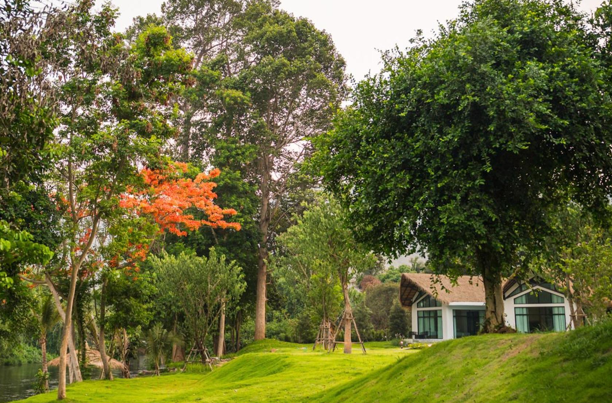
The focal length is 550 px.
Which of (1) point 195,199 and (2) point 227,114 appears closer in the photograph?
(1) point 195,199

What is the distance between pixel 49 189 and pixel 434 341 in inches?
1279

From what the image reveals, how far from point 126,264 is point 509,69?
23.4 meters

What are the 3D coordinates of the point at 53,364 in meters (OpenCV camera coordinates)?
(-25.61, 16.58, 55.01)

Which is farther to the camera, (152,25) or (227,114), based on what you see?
(227,114)

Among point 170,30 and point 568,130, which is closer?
point 568,130

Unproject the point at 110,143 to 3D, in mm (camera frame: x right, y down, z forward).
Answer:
(-7278, -2150, 20305)

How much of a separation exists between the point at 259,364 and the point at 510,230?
17.4 m

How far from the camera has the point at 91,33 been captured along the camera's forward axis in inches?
429

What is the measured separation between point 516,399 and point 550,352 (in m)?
1.69

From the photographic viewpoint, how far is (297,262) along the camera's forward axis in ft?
114

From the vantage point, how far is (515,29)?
14719mm

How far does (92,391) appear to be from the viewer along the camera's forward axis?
24735 millimetres

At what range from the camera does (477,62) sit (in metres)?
13.9

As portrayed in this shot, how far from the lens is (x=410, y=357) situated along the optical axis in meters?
16.0

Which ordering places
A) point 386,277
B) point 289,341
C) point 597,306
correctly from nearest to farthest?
1. point 597,306
2. point 289,341
3. point 386,277

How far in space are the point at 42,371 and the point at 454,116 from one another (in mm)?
24375

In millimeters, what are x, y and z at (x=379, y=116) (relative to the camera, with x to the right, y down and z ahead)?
(2155, -2496, 16237)

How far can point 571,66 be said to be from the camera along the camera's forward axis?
43.5ft

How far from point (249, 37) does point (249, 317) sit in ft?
85.0

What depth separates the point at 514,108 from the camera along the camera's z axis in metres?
12.7

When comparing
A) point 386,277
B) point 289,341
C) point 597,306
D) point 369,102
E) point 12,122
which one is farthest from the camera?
point 386,277

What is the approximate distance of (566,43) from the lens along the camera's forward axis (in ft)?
46.1
